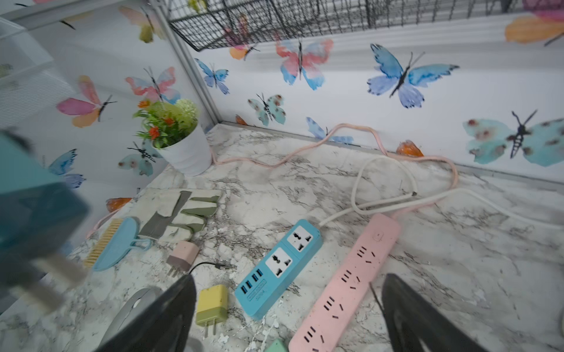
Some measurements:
The end effector reaches the yellow charger near <212, 301> with its fingertips after moving 11.1 centimetres to the left, 21.1 centimetres down and 12.7 centimetres forward.
Along the gripper's pointing direction, the blue power strip near <267, 281> lies ahead of the fingertips by 13.8 centimetres.
Seen from the camera, the pink power strip near <320, 331> lies at a depth of 25.2 centimetres.
